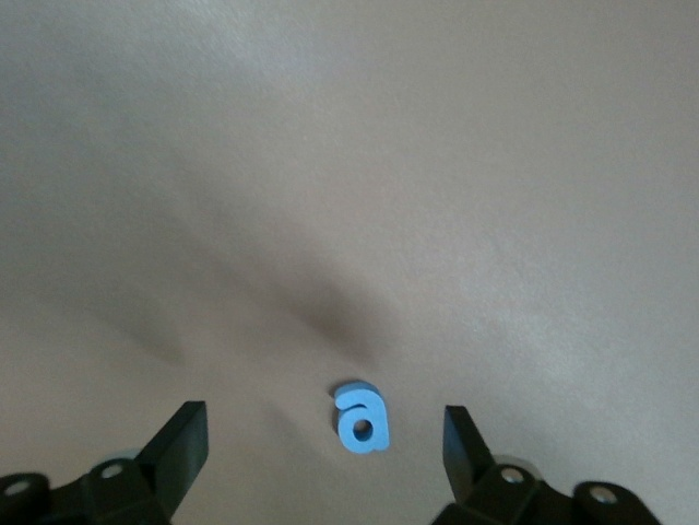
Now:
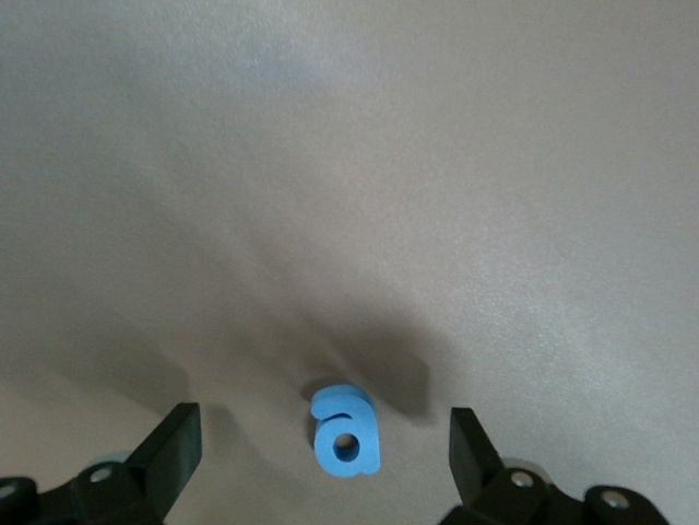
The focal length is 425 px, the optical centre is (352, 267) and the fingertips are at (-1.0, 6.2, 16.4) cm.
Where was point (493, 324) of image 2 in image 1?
[471, 331]
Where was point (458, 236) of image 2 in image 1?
[436, 257]
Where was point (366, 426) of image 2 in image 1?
[378, 413]
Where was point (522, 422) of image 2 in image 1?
[498, 406]
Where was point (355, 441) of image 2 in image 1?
[370, 425]
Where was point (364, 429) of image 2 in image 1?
[376, 416]
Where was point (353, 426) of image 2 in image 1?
[368, 413]
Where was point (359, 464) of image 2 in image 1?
[373, 443]
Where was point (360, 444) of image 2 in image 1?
[374, 428]
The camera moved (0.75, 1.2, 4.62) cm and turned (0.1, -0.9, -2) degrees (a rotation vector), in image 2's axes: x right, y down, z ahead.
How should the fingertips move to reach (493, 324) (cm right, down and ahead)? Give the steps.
In image 1: (471, 331)
Lens distortion: small
Without the rotation = (471, 331) rotated by (-0.1, 0.9, 2) degrees = (476, 336)
Parallax in x = 476 − 493 = -17 px
Pixels from centre = 476 − 352 = 124 px
Depth = (focal length × move right − pixels from centre × move ahead) ÷ parallax = (425 × 0.75 − 124 × 4.62) ÷ (-17) = (318.75 − 572.88) ÷ (-17) = -254.13 ÷ (-17) = 14.9 cm
Right of the camera = (x − centre x) × depth ÷ focal length = (493 − 352) × 14.9 ÷ 425 = 4.9 cm
Down from the camera = (y − centre y) × depth ÷ focal length = (324 − 267) × 14.9 ÷ 425 = 2.0 cm
From the fingertips = (right, down, depth) − fingertips = (4.9, 2.0, 14.9) − (-1.0, 6.2, 16.4) = (5.9, -4.2, -1.5) cm
Would closing now pinch that exact spot? no
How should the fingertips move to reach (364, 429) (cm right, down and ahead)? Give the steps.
In image 1: (376, 416)
Lens distortion: small
Without the rotation = (376, 416) rotated by (-0.1, 0.9, 2) degrees = (377, 418)
Parallax in x = 377 − 364 = 13 px
Pixels from centre = 377 − 352 = 25 px
Depth = (focal length × move right − pixels from centre × move ahead) ÷ parallax = (425 × 0.75 − 25 × 4.62) ÷ 13 = (318.75 − 115.5) ÷ 13 = 203.25 ÷ 13 = 15.6 cm
Right of the camera = (x − centre x) × depth ÷ focal length = (364 − 352) × 15.6 ÷ 425 = 0.4 cm
Down from the camera = (y − centre y) × depth ÷ focal length = (429 − 267) × 15.6 ÷ 425 = 5.9 cm
From the fingertips = (right, down, depth) − fingertips = (0.4, 5.9, 15.6) − (-1.0, 6.2, 16.4) = (1.4, -0.3, -0.8) cm
Would closing now pinch that exact spot? yes
